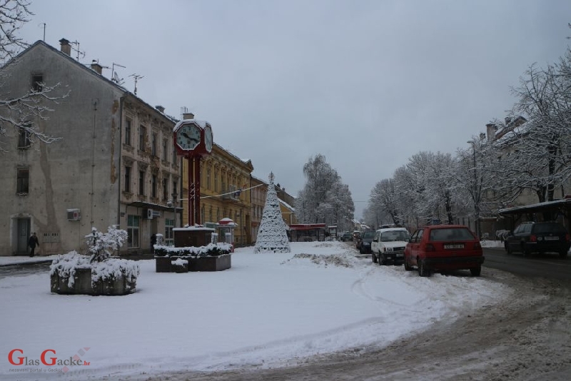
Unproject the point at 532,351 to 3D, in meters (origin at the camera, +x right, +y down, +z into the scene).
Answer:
(2.87, 1.87, 5.09)

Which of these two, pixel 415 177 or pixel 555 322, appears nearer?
pixel 555 322

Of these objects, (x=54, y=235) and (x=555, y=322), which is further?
(x=54, y=235)

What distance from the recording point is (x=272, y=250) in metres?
28.0

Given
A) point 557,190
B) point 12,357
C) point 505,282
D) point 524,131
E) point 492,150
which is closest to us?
point 12,357

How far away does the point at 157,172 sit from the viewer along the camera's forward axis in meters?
34.6

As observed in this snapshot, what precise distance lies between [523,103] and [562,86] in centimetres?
586

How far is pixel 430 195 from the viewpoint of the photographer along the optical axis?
53.8 meters

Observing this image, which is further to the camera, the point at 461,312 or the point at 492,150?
the point at 492,150

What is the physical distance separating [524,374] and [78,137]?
30457mm

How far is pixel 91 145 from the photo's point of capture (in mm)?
29172

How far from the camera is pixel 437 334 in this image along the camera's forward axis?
6.21 m

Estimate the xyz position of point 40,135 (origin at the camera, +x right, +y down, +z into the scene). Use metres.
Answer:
(-8.44, -1.88, 15.04)

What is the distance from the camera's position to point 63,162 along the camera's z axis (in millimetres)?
29391

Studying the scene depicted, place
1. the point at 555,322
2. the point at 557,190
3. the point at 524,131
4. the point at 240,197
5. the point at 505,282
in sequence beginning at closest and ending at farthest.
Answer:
the point at 555,322, the point at 505,282, the point at 524,131, the point at 557,190, the point at 240,197

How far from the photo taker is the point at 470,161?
4497cm

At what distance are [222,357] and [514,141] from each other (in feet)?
101

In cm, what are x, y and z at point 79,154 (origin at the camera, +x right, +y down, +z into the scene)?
(-1381, -242, 2930)

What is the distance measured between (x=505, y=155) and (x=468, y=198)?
1080 cm

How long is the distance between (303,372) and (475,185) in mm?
42829

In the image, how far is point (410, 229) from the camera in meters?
76.1

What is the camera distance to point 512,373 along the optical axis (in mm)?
4363

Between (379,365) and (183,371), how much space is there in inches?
85.2
